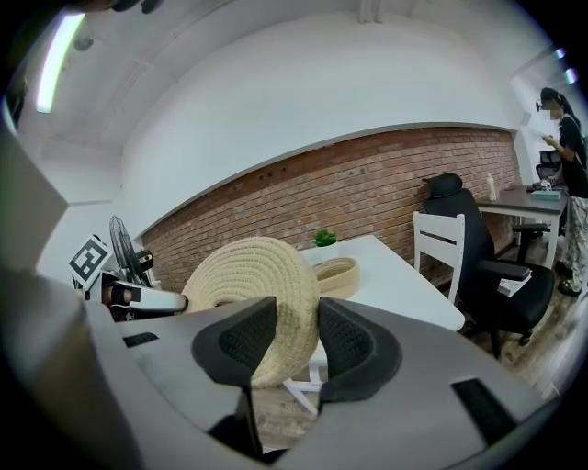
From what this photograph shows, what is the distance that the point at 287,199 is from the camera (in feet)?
3.353

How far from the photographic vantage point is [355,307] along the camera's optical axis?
86mm

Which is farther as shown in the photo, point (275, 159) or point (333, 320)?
point (275, 159)

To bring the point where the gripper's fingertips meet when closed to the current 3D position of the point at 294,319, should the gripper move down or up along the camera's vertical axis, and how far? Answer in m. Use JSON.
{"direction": "down", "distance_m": 0.021}

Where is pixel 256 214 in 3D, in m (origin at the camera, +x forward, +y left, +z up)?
(1.092, 0.313, 0.143)

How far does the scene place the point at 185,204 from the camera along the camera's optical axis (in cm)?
111.5

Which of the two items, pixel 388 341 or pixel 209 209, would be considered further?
pixel 209 209

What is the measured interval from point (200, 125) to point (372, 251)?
1591 mm

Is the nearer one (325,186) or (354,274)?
(354,274)

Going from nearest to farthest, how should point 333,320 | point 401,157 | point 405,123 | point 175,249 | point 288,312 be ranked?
point 333,320 → point 288,312 → point 405,123 → point 401,157 → point 175,249

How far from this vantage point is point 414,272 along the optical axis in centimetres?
36.6

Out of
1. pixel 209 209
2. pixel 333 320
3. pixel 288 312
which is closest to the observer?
pixel 333 320

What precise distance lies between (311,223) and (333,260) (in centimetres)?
54.2

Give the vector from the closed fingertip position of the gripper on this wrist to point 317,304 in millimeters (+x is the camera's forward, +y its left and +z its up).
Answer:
(3, -25, -8)

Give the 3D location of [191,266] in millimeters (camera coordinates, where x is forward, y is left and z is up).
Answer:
(1386, 1221, -407)

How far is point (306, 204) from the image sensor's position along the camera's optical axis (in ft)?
3.277

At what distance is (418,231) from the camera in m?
0.695

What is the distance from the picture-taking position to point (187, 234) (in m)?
1.308

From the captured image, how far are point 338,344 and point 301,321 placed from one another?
36 millimetres

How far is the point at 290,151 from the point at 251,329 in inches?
37.84

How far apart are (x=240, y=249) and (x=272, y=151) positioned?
895 millimetres

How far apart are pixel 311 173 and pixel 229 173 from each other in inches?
24.04

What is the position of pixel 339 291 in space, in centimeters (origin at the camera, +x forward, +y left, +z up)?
(38.2, -12.9, -17.6)

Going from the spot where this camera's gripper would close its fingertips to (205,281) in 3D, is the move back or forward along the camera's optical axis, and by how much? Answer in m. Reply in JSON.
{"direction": "forward", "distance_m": 0.051}

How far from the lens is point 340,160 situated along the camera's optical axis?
2.939ft

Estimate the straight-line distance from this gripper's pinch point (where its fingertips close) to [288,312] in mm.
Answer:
15

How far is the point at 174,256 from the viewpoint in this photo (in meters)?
1.442
